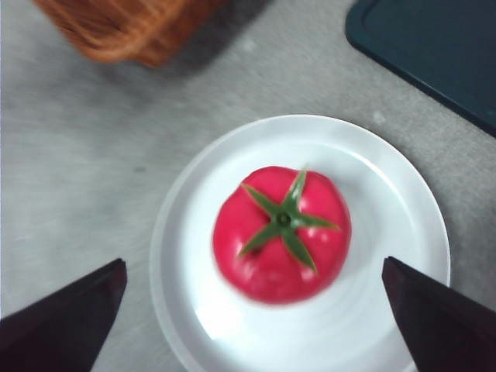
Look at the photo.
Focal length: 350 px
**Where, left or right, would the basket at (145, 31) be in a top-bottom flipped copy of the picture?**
left

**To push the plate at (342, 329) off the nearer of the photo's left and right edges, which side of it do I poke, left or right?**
left

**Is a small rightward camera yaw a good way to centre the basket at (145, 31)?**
no

